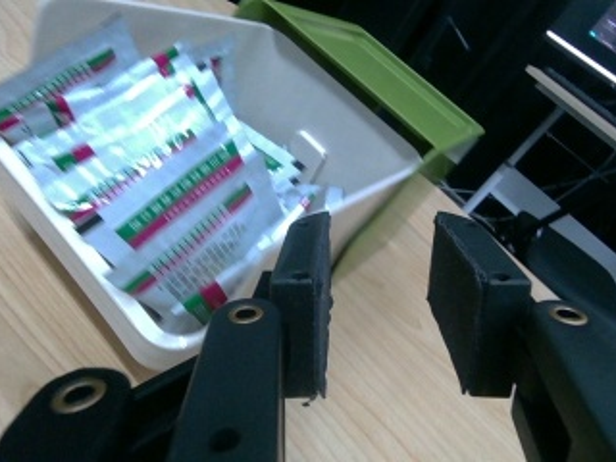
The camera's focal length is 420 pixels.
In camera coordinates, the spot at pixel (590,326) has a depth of 6.2 cm.
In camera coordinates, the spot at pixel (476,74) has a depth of 189.6 cm.
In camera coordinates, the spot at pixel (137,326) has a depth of 13.8 cm.
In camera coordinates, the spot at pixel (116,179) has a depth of 16.9 cm.
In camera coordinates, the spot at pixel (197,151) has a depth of 18.1 cm.
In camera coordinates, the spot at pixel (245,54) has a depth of 25.7 cm.
